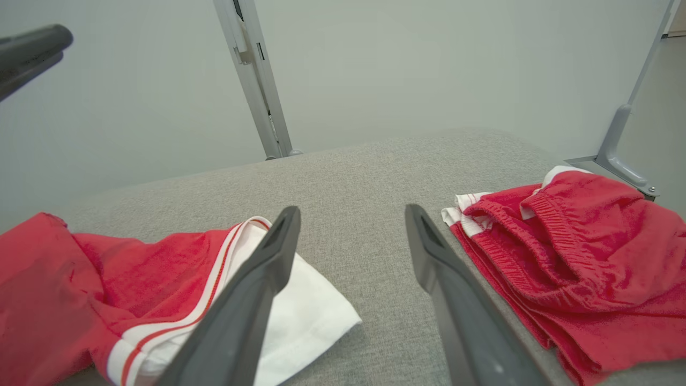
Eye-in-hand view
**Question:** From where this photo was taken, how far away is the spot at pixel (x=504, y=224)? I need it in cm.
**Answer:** 19.2 centimetres

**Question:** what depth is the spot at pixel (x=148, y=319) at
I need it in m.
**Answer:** 0.155 metres

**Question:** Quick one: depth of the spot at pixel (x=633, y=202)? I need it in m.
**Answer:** 0.203 metres

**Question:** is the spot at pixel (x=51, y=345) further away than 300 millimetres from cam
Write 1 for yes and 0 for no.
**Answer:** 0

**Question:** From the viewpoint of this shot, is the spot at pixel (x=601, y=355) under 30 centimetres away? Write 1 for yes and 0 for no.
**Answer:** 1

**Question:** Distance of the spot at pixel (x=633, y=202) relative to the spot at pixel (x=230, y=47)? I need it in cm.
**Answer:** 68.2 centimetres

